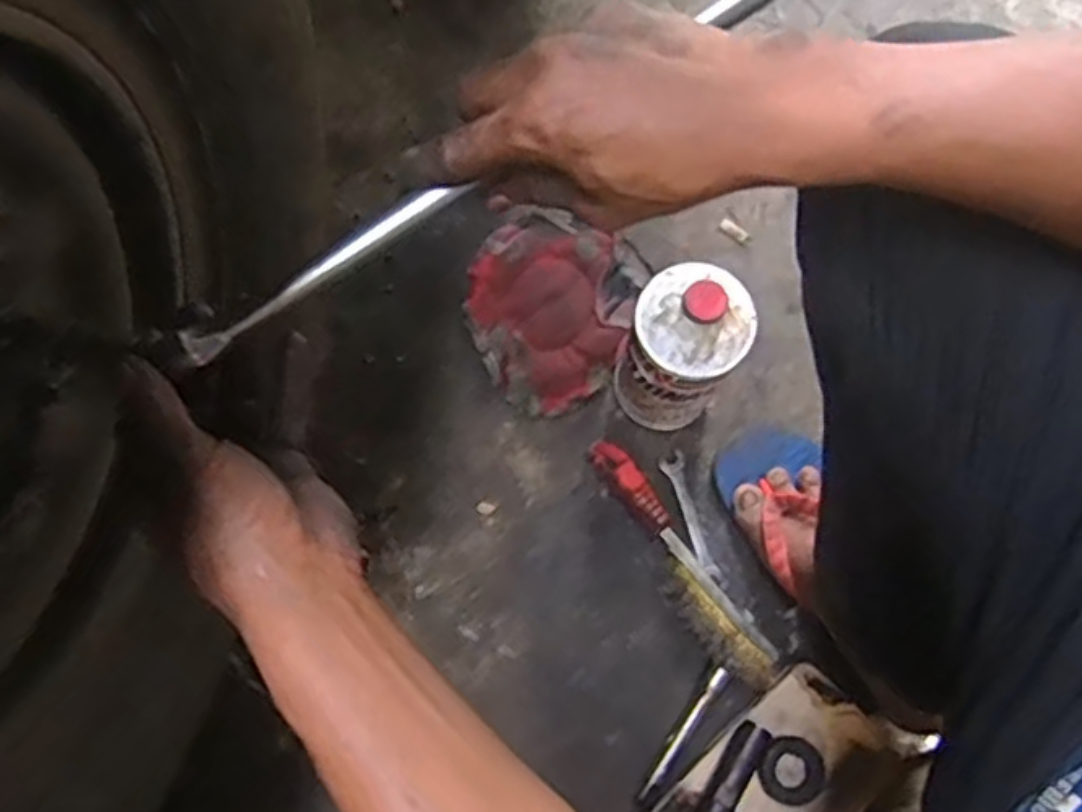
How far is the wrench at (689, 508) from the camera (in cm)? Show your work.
Edge pixels: (669, 456), (720, 583)
True size across the line of sight ≈ 11.9 cm
Size in pixels = √((720 − 669)² + (583 − 456)²) = 137 px
Focal length ≈ 930 px
Depth = focal length × true size / size in pixels = 930 × 11.9 / 137 = 80.8 cm
